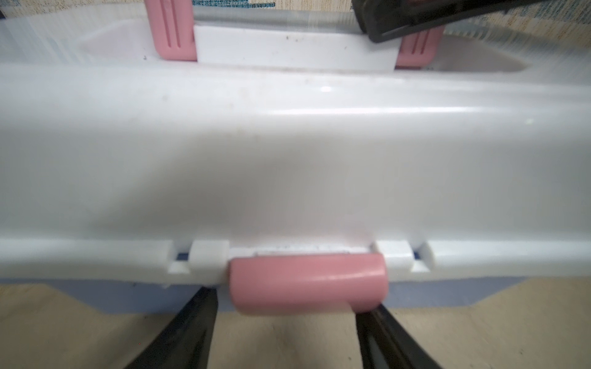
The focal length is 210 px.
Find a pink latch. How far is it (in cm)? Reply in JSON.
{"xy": [306, 283], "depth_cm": 6.2}
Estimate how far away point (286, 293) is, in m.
0.06
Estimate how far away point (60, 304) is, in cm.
12.8
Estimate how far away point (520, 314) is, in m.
0.13
